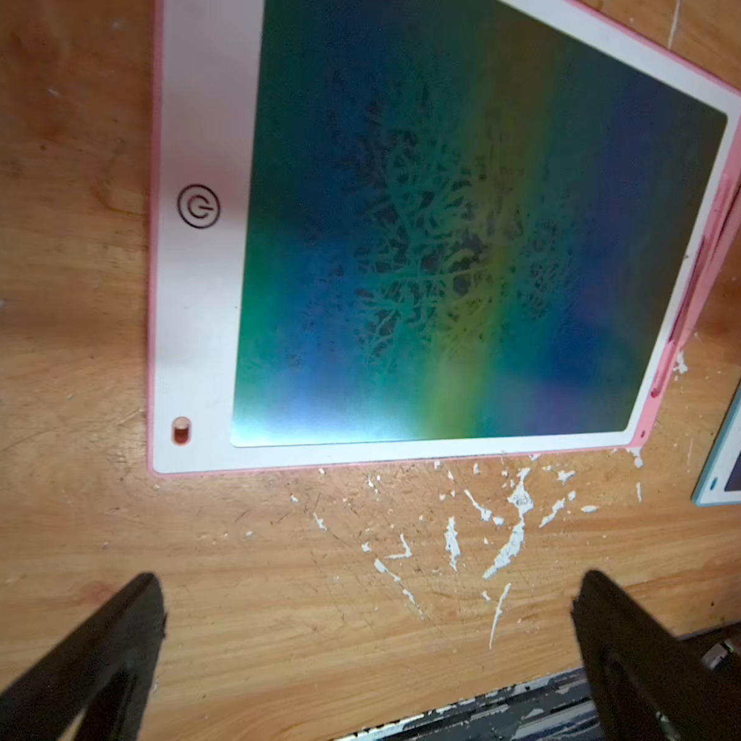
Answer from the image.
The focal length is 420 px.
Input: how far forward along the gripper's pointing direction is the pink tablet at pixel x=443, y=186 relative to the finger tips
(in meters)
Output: 0.115
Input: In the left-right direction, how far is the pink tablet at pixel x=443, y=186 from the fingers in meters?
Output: 0.031 right
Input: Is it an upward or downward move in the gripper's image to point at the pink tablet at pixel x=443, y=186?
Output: up
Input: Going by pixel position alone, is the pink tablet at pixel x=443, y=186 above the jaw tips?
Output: yes
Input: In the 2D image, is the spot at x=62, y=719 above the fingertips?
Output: no
